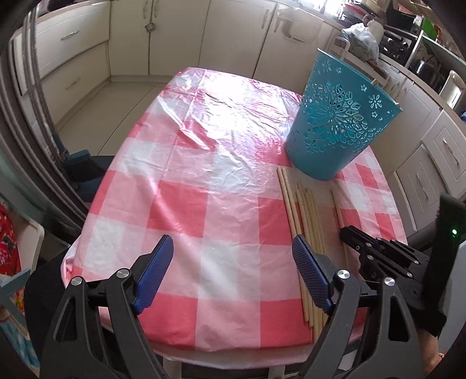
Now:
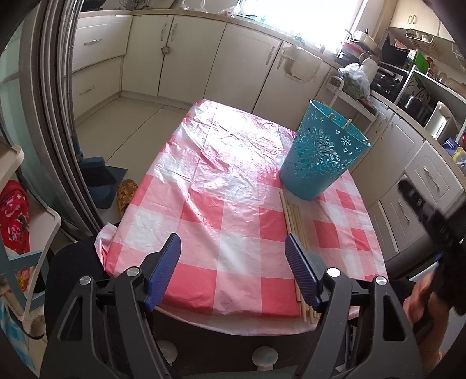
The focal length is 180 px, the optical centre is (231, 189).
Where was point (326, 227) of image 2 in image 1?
[346, 215]
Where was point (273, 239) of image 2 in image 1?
[278, 243]
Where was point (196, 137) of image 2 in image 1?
[174, 111]
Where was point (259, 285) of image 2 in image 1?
[256, 312]
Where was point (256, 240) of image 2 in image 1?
[253, 248]
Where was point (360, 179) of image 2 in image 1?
[374, 147]
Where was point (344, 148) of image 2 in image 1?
[373, 112]
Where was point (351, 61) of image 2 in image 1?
[355, 22]
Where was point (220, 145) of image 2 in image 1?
[206, 117]
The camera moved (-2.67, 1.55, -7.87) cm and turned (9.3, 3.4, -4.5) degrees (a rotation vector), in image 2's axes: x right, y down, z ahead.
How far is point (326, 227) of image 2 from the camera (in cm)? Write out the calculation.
Same point in image 1: (346, 215)
Lens distortion: too large to triangulate
Depth by eye ≈ 29.7 cm
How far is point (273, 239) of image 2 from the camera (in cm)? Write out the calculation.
Same point in image 1: (278, 243)
Lens distortion: small
With the camera's turn undone = (278, 243) rotated by (-9.3, -3.4, 4.5) degrees = (264, 279)
Disparity in y = 279 - 239 = 40 px
Pixels from centre = 279 - 189 = 90 px
Depth = (focal length · move down - pixels from centre · move ahead) / disparity = (180 · 1.55 - 90 · (-7.87)) / 40 = (279 - (-708.3)) / 40 = 987.3 / 40 = 24.7 cm
